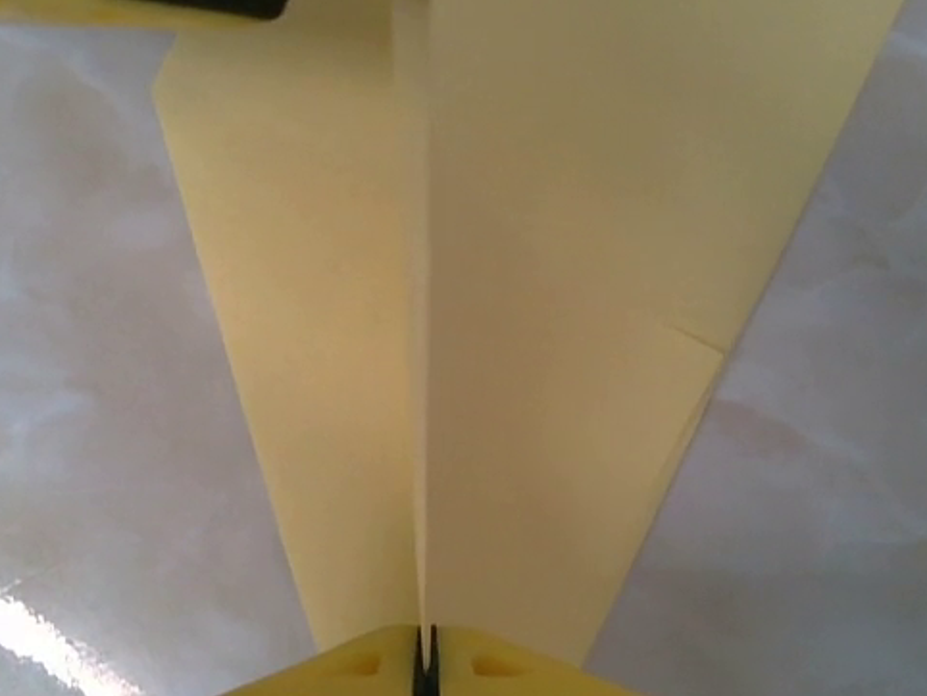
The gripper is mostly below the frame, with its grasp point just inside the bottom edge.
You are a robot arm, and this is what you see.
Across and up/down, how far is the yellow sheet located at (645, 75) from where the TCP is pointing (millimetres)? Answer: 33 millimetres to the right, then 64 millimetres up
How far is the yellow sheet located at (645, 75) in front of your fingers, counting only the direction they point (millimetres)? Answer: 55 millimetres
